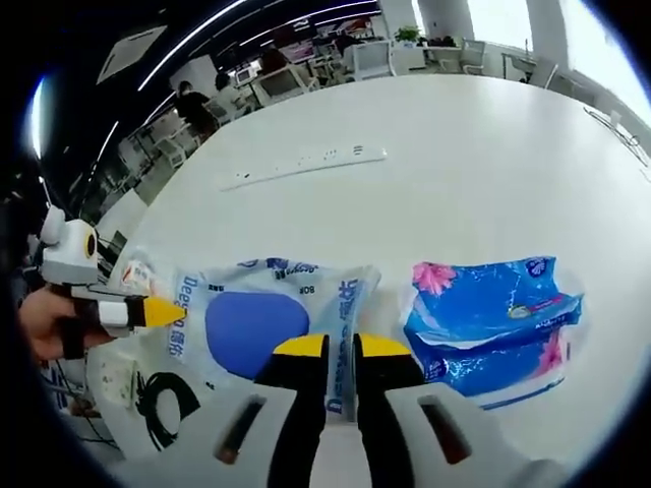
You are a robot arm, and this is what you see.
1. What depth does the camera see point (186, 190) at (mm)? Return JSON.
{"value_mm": 431}
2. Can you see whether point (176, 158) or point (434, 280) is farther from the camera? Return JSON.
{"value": "point (176, 158)"}
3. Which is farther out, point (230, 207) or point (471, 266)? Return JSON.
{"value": "point (230, 207)"}
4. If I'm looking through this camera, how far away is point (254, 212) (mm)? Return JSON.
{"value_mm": 268}
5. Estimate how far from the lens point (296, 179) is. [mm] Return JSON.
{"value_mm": 290}
